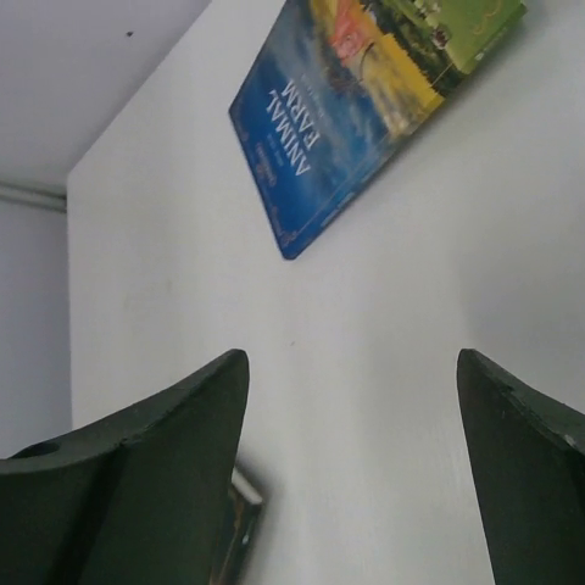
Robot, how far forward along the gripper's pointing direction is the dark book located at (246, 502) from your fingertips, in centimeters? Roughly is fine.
That'd be 2cm.
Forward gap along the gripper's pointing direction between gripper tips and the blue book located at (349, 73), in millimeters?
Looks like 206mm.
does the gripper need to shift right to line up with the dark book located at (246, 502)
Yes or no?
No
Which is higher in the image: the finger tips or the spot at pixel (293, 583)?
In the image, the finger tips appear higher than the spot at pixel (293, 583).
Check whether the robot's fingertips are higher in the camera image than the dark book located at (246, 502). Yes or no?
Yes.
